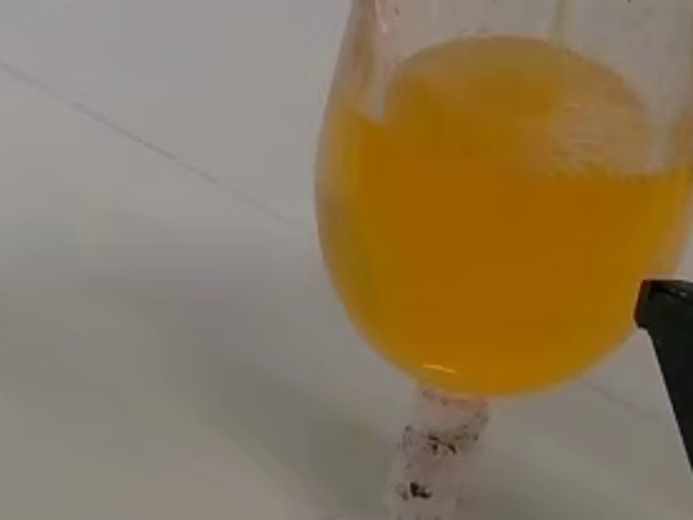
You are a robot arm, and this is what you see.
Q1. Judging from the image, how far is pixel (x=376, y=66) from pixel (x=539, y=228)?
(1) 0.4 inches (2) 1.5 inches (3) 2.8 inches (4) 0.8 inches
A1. 2

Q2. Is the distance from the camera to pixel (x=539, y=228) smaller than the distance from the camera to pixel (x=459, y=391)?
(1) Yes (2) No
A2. 1

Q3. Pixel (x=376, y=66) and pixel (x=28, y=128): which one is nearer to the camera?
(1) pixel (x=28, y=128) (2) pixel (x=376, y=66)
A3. 2

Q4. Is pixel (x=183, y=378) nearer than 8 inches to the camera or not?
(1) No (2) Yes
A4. 1

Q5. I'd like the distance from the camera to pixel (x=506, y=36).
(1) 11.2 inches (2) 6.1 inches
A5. 2

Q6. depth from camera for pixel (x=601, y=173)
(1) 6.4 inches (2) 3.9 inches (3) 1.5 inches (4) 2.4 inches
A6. 1

